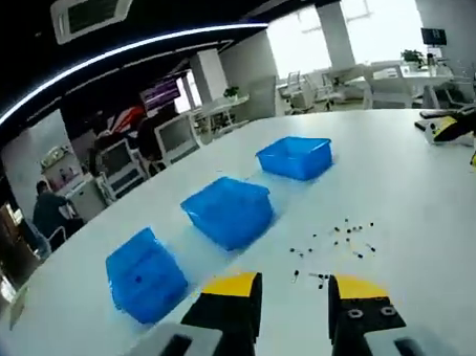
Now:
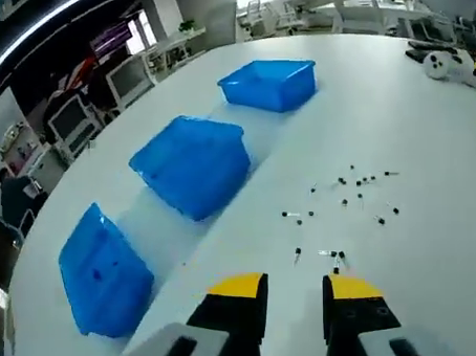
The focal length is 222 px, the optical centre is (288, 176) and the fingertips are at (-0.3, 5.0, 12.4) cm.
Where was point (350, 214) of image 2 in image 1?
[339, 251]
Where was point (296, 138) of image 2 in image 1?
[312, 200]
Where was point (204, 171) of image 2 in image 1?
[238, 214]
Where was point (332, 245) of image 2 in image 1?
[322, 271]
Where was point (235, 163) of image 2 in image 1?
[261, 214]
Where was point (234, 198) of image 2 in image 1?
[258, 238]
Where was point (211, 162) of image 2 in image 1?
[243, 211]
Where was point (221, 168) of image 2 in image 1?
[251, 216]
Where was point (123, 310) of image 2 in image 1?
[157, 303]
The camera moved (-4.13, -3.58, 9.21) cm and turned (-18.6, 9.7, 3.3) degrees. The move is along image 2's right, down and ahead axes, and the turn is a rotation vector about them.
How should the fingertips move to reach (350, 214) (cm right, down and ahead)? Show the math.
Match in image 1: (339, 251)
Lens distortion: small
With the camera's turn undone = (339, 251) rotated by (18.6, -9.7, -3.3) degrees = (301, 174)
Parallax in x = 301 - 350 = -49 px
Pixels from centre = 301 - 288 = 13 px
Depth = (focal length * move right - pixels from centre * move ahead) / parallax = (222 * (-4.13) - 13 * 9.21) / (-49) = (-916.86 - 119.73) / (-49) = -1036.59 / (-49) = 21.2 cm
Right of the camera ≈ 6.2 cm
Down from the camera ≈ 3.7 cm
From the fingertips = (right, down, depth) - fingertips = (6.2, 3.7, 21.2) - (-0.3, 5.0, 12.4) = (6.5, -1.3, 8.8) cm
Between the fingers? no
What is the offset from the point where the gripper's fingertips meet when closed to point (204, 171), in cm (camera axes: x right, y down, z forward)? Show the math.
Match in image 1: (238, 214)
Lens distortion: too large to triangulate
Estimated depth ≈ 22.8 cm
Right of the camera ≈ -9.0 cm
Down from the camera ≈ -0.6 cm
From the fingertips = (right, down, depth) - fingertips = (-9.0, -0.6, 22.8) - (-0.3, 5.0, 12.4) = (-8.7, -5.6, 10.4) cm
Between the fingers? no
